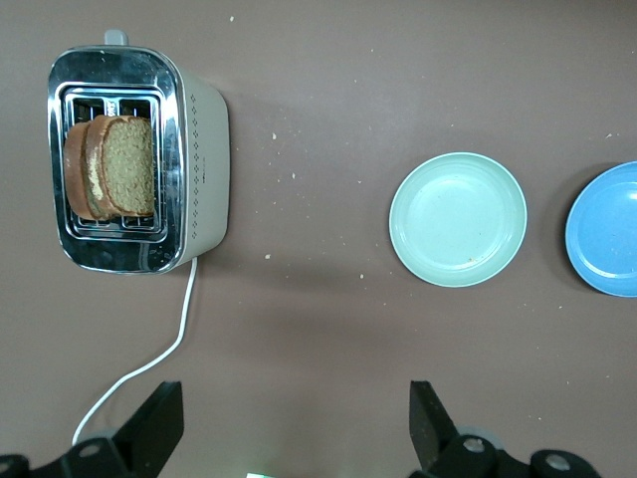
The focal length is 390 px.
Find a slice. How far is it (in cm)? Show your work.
Pixel: (120, 171)
Opposite edges: (119, 117), (119, 214)
Apparent span = 214 - 117 = 97 px
Physical span ≈ 10.1 cm
Depth = focal length · physical span / apparent span = 390 · 10.1 / 97 = 40.6 cm
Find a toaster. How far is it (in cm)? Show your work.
Pixel: (113, 79)
Opposite edges: (135, 47), (144, 273)
Apparent span = √((144 - 135)² + (273 - 47)²) = 226 px
Physical span ≈ 24.4 cm
Depth = focal length · physical span / apparent span = 390 · 24.4 / 226 = 42.1 cm
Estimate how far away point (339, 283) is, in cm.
61.2
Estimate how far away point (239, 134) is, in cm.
58.4
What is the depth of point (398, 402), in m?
0.639
